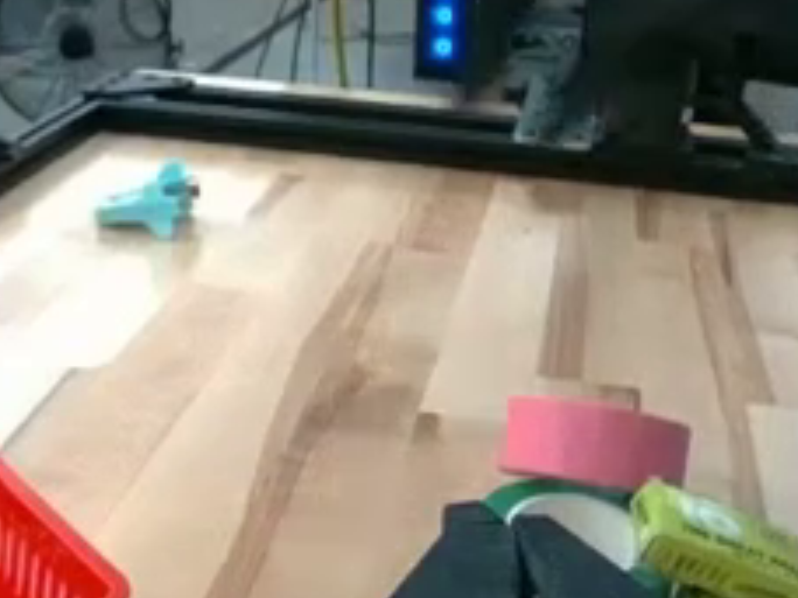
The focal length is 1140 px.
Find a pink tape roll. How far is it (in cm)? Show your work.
Position in the image: (586, 442)
Endpoints: (504, 430), (684, 457)
Span in the image = sqrt((684 - 504)**2 + (457 - 430)**2) = 182 px
Physical span ~ 5.7 cm
Distance from the camera = focal length * physical span / span in the image = 1140 * 5.7 / 182 = 35.7 cm
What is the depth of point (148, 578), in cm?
35.9
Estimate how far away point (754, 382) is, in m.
0.504
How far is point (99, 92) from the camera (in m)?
0.774
